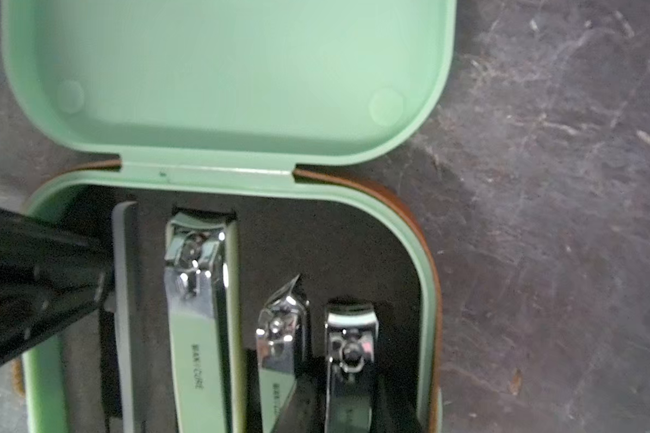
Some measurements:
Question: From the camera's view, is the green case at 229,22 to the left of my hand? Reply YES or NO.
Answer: YES.

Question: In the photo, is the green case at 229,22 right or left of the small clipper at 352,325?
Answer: Left.

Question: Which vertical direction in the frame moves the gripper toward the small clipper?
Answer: Up.

